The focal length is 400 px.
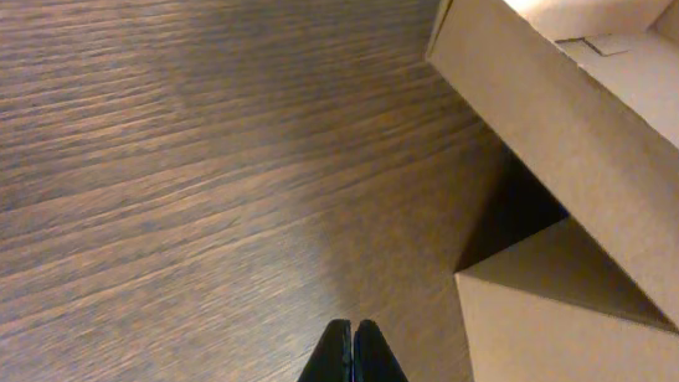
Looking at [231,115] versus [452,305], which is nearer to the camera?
[231,115]

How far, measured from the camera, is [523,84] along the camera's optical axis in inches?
5.39

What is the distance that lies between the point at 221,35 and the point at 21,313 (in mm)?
109

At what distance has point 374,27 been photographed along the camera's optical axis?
17.7 cm

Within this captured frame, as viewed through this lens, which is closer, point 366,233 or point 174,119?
point 174,119

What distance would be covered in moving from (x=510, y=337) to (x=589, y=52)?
0.159m

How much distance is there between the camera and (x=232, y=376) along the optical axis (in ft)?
0.498

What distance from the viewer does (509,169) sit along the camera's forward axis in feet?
0.715

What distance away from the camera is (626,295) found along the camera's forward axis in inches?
5.25

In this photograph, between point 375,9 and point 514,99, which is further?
point 375,9

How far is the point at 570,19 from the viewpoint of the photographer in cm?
20.3

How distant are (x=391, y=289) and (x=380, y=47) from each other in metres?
0.109

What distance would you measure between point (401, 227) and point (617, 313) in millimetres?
89

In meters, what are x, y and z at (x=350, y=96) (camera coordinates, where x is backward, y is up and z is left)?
(-0.173, 0.040, -0.005)

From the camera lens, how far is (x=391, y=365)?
0.225ft

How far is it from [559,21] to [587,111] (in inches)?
4.24

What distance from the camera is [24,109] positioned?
123 mm

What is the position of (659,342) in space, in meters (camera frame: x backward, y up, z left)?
(-0.116, -0.047, -0.098)

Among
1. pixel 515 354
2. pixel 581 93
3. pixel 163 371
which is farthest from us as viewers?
pixel 515 354

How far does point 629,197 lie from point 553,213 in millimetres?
131

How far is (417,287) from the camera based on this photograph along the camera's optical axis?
0.190 m

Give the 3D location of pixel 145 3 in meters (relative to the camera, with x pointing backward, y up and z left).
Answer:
(-0.137, 0.062, 0.064)

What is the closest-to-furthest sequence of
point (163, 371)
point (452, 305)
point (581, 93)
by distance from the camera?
point (581, 93)
point (163, 371)
point (452, 305)
